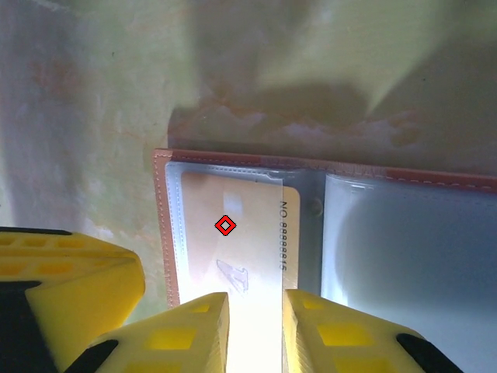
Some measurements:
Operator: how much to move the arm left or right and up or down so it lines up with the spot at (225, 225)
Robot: 1.2 cm to the left, 0.9 cm up
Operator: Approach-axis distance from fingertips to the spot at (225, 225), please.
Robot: 3.2 cm
